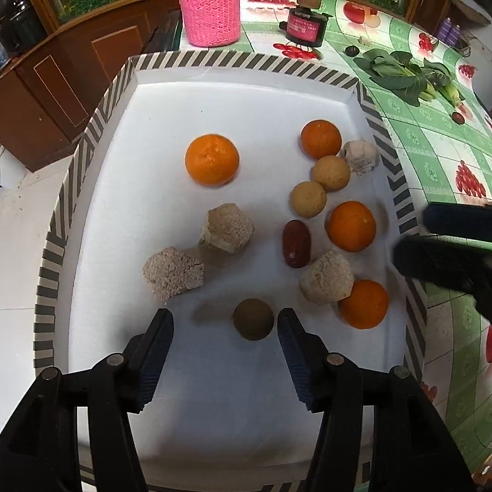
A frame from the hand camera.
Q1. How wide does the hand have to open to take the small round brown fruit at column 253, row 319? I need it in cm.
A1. 2.2 cm

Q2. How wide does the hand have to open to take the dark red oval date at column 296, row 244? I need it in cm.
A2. 1.7 cm

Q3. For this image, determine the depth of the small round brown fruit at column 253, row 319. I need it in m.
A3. 0.119 m

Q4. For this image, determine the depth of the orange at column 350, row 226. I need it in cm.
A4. 12.3 cm

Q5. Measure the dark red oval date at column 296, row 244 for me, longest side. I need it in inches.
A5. 1.1 in

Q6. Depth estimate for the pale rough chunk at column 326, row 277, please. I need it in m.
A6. 0.123 m

